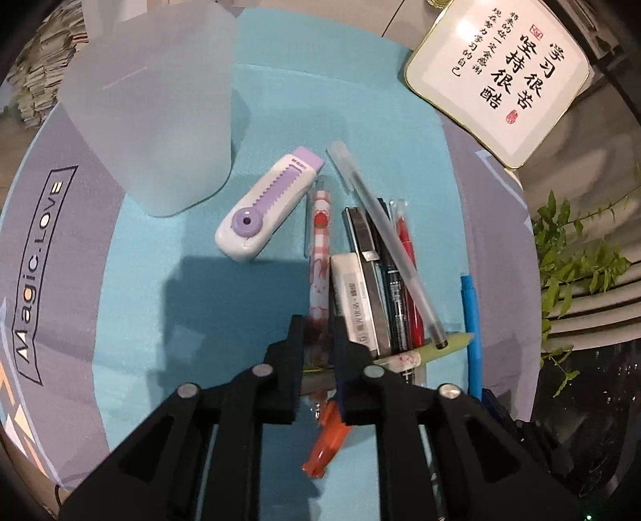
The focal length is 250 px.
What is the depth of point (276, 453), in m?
0.105
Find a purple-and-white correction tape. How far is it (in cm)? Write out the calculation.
Location: (267, 211)
Endpoints: (250, 188), (287, 217)
Size in pixels = sqrt((287 - 250)^2 + (217 - 188)^2) = 47 px
Actual size: about 2.5 cm
Depth = focal length * actual size / size in pixels = 250 * 2.5 / 47 = 13.3 cm
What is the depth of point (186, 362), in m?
0.105
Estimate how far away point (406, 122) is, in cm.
19.3
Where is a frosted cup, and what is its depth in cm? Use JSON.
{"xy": [152, 108], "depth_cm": 5.2}
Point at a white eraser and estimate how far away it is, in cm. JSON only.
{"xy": [351, 293], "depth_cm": 12.8}
